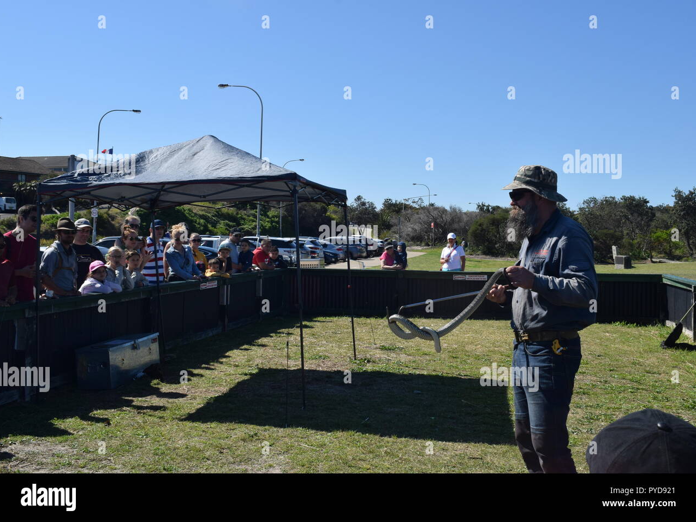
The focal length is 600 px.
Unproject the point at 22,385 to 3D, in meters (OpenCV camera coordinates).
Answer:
(-3.72, 1.43, 6.87)

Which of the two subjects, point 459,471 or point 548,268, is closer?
point 548,268

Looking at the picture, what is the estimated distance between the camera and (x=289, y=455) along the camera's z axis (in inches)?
212

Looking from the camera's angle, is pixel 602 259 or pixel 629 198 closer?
pixel 602 259

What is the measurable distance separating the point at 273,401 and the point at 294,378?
122 cm

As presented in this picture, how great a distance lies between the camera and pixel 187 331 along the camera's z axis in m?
11.1

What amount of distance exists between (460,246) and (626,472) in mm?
14454

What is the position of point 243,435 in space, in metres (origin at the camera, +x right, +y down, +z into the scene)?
(-1.03, 1.72, 5.91)

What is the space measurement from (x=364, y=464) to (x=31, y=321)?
14.5ft

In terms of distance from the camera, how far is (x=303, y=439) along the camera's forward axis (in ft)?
19.1

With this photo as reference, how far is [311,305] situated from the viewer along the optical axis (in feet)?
52.0

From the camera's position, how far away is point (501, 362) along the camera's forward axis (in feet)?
32.0

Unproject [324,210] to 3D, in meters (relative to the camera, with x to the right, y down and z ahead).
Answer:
(-2.78, -5.99, 71.25)

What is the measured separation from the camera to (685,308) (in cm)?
1205

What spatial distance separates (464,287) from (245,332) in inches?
229

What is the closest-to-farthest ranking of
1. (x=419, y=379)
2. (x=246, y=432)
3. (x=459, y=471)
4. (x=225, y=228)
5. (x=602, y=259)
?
(x=459, y=471), (x=246, y=432), (x=419, y=379), (x=602, y=259), (x=225, y=228)

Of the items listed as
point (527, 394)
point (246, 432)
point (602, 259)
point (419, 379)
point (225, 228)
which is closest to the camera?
point (527, 394)

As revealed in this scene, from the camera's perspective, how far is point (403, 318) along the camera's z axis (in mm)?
4340

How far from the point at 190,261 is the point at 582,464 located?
8348mm

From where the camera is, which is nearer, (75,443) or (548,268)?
(548,268)

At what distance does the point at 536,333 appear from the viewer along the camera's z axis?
11.9ft

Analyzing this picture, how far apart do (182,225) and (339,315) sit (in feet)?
16.7

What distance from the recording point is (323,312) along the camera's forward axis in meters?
15.6
